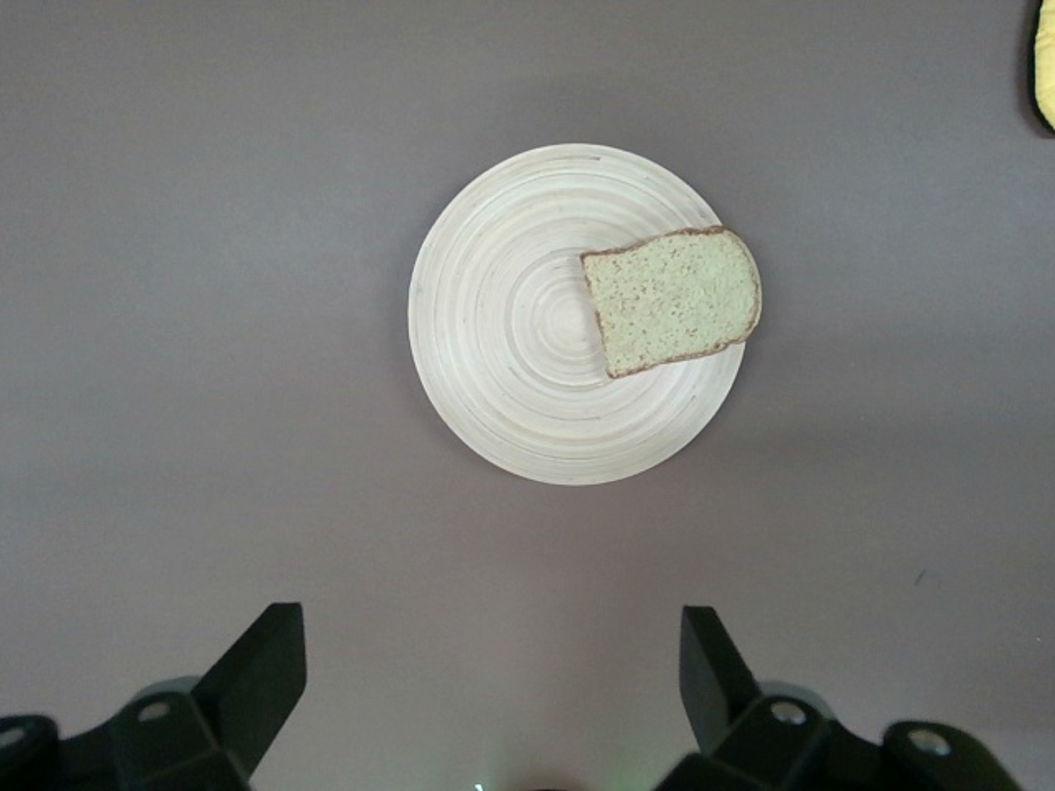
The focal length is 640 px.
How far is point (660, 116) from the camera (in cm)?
57.0
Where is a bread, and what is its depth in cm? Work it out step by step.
Position in the image: (676, 295)
Edge pixels: (597, 316), (759, 278)
Size in the image = √((759 − 597)² + (316 − 278)²) = 166 px
Real size ≈ 14.1 cm
Depth = focal length × real size ÷ size in the image = 640 × 14.1 ÷ 166 = 54.4 cm
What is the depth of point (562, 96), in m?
0.57
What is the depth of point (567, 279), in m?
0.59
